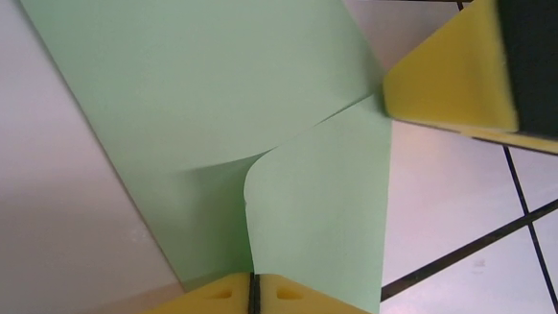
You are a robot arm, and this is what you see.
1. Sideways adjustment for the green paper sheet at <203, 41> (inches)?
0.6 inches to the left
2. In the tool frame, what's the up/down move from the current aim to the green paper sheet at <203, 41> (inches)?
2.1 inches up
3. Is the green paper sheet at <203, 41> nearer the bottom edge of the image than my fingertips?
No
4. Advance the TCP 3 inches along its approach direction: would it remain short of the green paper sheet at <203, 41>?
No
